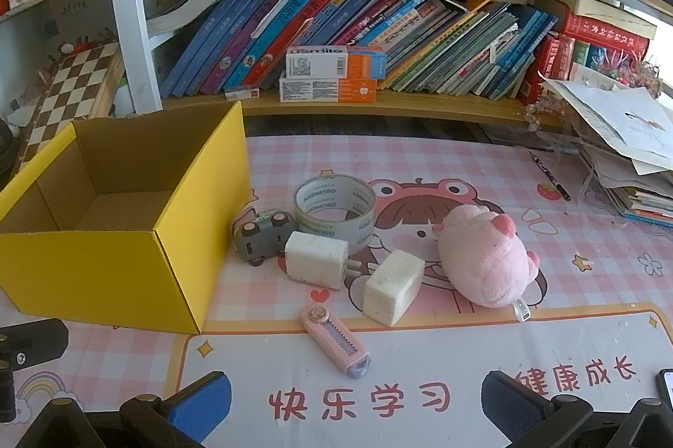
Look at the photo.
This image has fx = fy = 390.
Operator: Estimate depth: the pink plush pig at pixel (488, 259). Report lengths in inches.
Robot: 11.7 inches
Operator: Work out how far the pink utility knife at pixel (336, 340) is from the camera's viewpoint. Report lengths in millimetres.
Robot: 303 millimetres
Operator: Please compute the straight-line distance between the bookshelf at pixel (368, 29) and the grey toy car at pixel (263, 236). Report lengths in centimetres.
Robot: 38.7 centimetres
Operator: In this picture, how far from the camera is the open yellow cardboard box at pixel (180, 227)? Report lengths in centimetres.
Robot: 26.4 centimetres
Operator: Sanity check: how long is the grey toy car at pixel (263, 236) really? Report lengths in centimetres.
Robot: 6.3 centimetres
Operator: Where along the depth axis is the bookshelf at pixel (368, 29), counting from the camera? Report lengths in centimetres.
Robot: 50.3 centimetres
